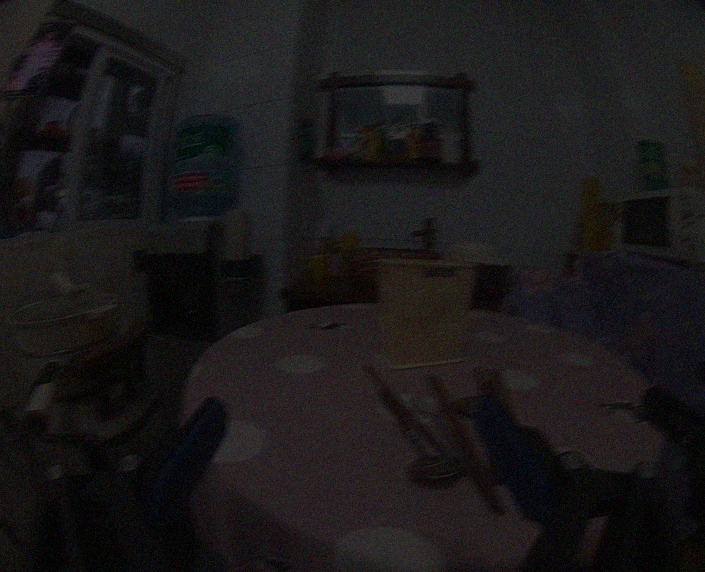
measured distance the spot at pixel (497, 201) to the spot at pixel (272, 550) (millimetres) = 1552
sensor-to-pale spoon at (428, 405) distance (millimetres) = 311
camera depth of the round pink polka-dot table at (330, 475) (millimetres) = 217
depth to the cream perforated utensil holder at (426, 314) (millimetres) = 429
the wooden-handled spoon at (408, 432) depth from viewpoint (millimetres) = 274
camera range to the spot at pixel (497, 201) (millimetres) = 1356
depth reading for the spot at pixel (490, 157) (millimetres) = 1328
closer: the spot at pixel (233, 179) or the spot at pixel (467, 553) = spot at pixel (467, 553)
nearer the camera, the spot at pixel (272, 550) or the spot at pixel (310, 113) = spot at pixel (272, 550)
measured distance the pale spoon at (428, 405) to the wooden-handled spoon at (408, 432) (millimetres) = 49
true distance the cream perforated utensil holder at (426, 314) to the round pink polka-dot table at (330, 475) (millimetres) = 270
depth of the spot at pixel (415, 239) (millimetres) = 1455
